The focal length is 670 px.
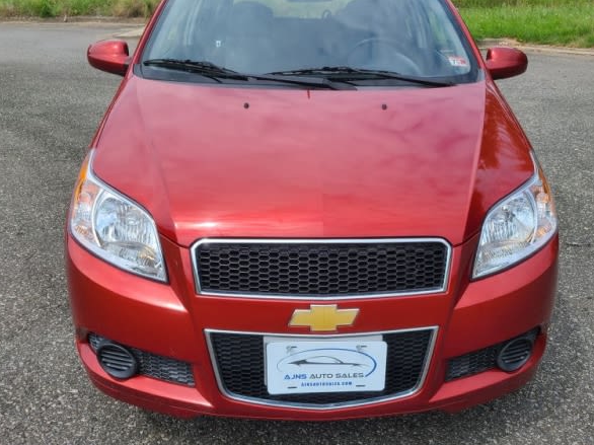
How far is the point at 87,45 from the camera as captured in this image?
1240cm

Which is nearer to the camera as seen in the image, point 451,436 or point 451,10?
point 451,436

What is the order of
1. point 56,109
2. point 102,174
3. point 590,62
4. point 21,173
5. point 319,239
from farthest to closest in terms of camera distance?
point 590,62, point 56,109, point 21,173, point 102,174, point 319,239

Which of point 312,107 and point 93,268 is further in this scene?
point 312,107

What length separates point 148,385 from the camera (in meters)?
1.98

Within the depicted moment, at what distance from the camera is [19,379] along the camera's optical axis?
251 centimetres

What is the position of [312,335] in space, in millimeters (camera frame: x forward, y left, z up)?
(1797, -43, -304)

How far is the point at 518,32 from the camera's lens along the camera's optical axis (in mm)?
12505

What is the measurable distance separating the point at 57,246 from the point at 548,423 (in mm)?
2660

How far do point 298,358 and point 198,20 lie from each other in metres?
1.80

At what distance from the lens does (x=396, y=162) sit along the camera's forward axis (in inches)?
81.1

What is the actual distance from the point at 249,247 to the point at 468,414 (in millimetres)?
1067

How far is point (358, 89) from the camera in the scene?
2.55 m

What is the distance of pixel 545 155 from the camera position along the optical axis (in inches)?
212

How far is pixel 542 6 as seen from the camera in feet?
58.7

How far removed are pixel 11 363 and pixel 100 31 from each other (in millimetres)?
13962

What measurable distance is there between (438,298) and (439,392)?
313 millimetres

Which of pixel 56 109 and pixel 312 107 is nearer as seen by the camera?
pixel 312 107

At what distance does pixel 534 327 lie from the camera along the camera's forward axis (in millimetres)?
2012

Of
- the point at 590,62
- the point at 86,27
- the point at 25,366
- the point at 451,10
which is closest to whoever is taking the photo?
the point at 25,366

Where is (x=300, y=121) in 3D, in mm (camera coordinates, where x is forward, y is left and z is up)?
(2287, -13, 348)

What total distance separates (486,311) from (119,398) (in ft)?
3.68

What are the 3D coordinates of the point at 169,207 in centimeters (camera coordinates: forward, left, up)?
(189, 36, 4)
